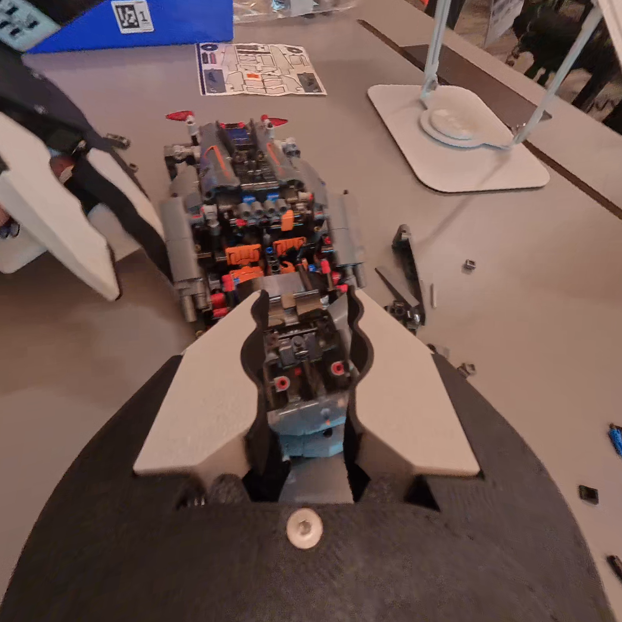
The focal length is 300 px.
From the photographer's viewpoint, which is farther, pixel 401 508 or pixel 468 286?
pixel 468 286

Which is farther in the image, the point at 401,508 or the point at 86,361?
the point at 86,361

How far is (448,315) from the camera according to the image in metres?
0.24

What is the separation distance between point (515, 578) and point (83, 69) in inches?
21.99

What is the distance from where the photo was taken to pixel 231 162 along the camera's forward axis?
217mm

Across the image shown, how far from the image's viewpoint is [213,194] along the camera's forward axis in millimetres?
200

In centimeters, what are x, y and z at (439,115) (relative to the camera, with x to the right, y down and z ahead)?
(16.1, -24.4, 38.7)

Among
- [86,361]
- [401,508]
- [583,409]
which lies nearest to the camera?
[401,508]

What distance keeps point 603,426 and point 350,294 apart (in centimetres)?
21.6

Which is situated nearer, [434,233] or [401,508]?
[401,508]

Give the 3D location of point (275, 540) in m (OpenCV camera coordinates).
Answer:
(-0.006, 0.037, 0.047)

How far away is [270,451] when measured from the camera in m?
0.16

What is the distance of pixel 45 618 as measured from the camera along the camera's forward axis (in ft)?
0.14

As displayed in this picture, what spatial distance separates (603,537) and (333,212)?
0.25m

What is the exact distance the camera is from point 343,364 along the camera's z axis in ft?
0.53

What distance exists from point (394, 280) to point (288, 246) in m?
0.10

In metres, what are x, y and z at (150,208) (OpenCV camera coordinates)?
(-0.108, -0.068, 0.204)

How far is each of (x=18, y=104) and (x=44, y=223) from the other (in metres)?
0.08

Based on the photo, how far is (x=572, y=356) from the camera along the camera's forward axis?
232 mm

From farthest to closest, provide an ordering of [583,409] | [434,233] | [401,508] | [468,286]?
[434,233] > [468,286] > [583,409] > [401,508]

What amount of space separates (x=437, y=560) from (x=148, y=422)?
64mm

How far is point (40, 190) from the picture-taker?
13.7 cm

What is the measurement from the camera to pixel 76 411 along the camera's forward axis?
17.3cm
